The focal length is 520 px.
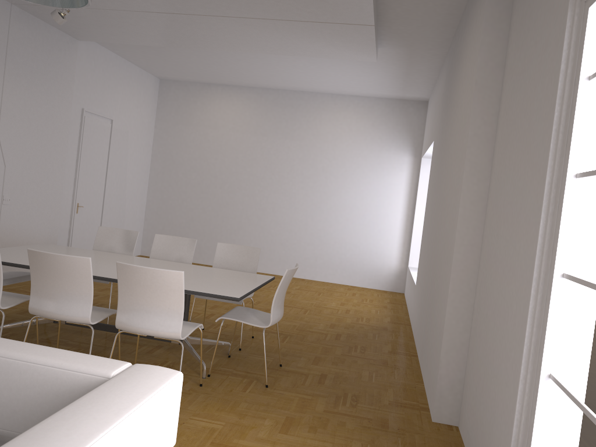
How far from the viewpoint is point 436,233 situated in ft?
16.6

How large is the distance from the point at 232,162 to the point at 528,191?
7.77 m

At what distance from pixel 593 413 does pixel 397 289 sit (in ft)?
25.7

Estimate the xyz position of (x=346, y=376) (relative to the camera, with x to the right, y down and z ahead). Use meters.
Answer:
(0.42, 1.42, 4.48)

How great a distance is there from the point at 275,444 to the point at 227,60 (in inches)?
248

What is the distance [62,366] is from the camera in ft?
5.53

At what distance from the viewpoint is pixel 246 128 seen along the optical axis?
9877 millimetres

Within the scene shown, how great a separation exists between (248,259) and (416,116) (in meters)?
5.31

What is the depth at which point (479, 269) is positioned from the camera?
362 cm

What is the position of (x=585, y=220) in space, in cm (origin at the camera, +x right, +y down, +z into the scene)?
(108, 3, 195)

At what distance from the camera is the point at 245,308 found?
14.8 feet

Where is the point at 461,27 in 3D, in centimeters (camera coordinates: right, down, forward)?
(160, -181, 504)

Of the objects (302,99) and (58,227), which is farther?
(302,99)

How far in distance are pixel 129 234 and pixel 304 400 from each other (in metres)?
2.83

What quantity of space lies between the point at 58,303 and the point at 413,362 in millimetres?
3317

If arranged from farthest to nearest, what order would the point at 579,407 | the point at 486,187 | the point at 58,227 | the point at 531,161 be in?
the point at 58,227 → the point at 486,187 → the point at 531,161 → the point at 579,407

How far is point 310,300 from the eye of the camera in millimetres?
7676

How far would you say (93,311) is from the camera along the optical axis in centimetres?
381

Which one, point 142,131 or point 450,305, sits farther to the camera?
point 142,131

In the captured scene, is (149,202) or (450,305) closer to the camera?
(450,305)

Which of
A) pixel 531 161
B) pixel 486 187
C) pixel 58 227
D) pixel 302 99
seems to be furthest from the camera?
pixel 302 99

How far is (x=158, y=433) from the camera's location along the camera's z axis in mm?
1588

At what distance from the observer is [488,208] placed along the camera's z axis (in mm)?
3556
